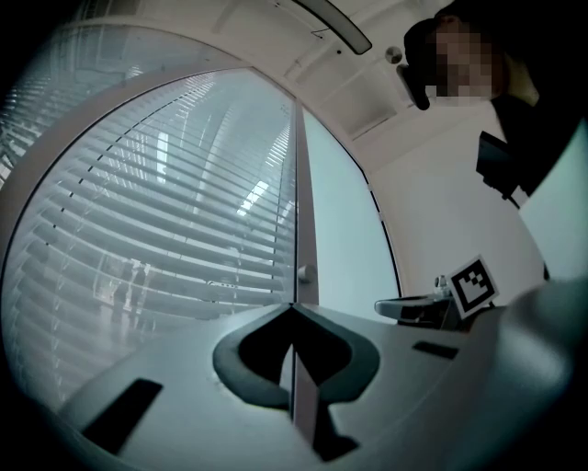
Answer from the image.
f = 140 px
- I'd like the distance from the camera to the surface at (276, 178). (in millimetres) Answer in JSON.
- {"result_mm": 286}
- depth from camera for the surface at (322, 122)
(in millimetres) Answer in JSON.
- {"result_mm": 899}
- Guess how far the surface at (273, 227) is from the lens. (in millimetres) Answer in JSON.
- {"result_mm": 231}
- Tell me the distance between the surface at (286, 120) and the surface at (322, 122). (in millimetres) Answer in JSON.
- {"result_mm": 680}
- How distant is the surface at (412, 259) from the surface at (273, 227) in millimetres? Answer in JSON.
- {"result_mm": 1199}
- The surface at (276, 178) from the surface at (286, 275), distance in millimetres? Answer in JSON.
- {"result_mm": 204}
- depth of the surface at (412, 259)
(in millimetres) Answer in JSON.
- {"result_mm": 895}
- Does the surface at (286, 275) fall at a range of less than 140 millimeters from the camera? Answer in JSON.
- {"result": false}
